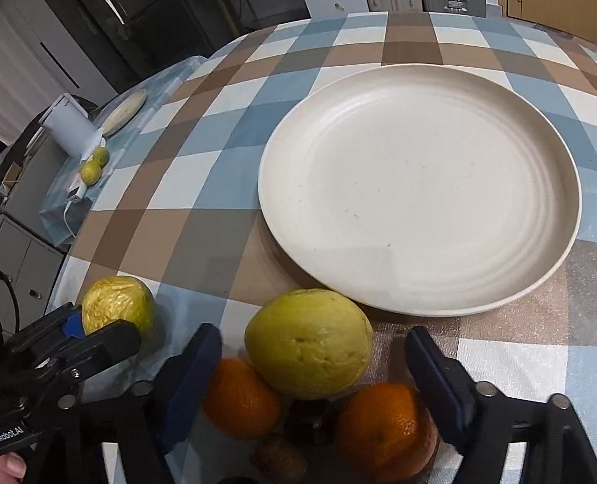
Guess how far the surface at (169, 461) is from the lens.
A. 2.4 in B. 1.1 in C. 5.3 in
C.
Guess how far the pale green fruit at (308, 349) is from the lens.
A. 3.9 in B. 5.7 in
A.
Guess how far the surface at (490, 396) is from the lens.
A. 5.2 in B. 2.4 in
B.
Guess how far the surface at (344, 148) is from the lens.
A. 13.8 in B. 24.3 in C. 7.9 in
C.
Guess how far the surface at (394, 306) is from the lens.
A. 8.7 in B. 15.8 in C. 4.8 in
C.
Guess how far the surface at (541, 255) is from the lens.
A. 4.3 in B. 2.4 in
A.
